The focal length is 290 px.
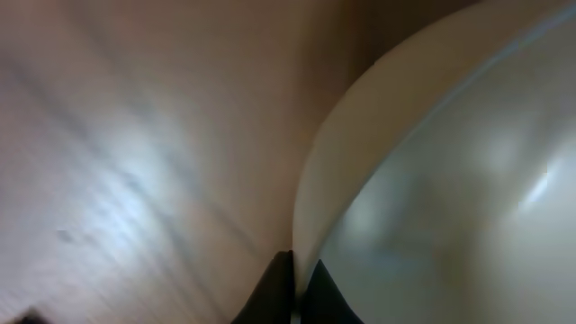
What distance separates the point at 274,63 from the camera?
24.4cm

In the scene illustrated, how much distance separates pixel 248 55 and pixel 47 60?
0.147 m

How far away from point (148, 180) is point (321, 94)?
168 millimetres

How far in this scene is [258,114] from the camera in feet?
0.831

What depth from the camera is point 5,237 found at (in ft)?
0.785

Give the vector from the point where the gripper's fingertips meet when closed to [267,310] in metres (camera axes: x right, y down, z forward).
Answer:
(-0.004, -0.003, -0.036)

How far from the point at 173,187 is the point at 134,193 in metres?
0.033

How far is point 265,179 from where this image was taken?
27.1cm

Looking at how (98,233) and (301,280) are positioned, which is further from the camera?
(98,233)

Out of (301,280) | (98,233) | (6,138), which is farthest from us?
(98,233)

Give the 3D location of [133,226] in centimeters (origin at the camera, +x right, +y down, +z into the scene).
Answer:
(-13.9, 5.7, 25.9)

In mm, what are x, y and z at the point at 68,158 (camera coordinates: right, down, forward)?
(-178, -3, 232)

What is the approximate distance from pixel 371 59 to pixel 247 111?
119 millimetres

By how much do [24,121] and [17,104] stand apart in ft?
0.042

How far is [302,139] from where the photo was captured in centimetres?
26.7

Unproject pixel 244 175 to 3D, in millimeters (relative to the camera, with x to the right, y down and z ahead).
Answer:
(-41, 11, 266)

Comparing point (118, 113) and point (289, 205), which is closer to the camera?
point (118, 113)

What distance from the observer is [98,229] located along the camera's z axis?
0.253m

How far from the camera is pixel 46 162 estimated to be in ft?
0.753

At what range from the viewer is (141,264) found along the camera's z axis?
27.0cm

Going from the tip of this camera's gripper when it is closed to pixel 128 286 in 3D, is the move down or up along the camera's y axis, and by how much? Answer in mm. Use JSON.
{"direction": "down", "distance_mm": 83}

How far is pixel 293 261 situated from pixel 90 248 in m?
0.253

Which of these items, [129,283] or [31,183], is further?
[129,283]

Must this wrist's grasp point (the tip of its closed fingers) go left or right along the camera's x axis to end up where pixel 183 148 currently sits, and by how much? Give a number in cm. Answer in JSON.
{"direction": "left", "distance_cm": 9.0}

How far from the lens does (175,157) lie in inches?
9.81

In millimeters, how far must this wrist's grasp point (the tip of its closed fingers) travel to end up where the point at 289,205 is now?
188

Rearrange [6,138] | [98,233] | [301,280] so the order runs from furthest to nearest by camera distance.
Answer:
[98,233], [6,138], [301,280]
